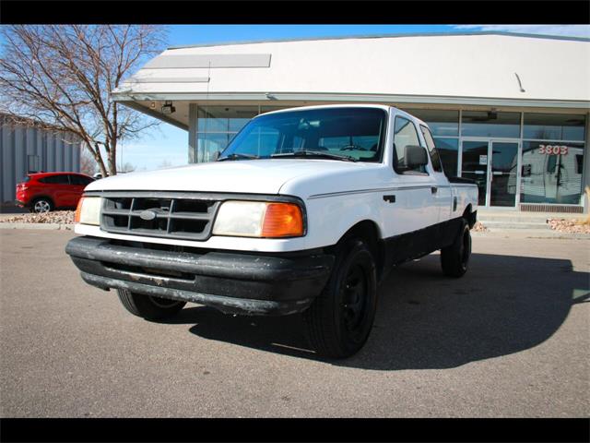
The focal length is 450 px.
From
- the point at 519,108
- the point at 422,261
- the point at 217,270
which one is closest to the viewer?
the point at 217,270

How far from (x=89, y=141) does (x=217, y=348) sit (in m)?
14.4

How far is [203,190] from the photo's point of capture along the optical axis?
9.10 ft

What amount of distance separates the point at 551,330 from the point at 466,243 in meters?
2.49

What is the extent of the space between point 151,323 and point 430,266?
4.70 m

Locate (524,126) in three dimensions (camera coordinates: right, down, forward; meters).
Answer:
(7.93, -3.27, 15.76)

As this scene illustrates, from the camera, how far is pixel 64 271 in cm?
625

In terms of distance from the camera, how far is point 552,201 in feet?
52.4

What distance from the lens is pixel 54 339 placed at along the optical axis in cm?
359

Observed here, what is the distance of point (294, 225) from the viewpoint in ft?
8.54

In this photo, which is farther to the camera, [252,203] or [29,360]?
[29,360]

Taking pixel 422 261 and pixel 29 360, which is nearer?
pixel 29 360

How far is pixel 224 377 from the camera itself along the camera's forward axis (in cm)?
293

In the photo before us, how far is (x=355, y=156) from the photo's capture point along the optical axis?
12.6 feet

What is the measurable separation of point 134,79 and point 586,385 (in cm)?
1505

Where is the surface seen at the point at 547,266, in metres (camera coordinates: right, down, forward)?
(4.01, 0.71, 7.23)

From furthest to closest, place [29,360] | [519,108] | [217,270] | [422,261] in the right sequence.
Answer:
[519,108], [422,261], [29,360], [217,270]

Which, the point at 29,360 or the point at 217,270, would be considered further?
the point at 29,360

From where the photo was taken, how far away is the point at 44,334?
145 inches

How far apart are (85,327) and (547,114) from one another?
16274mm

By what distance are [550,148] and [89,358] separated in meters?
16.8

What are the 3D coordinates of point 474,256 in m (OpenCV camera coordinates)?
(3.27, 0.63, 8.30)

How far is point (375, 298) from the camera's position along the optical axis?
11.3 ft
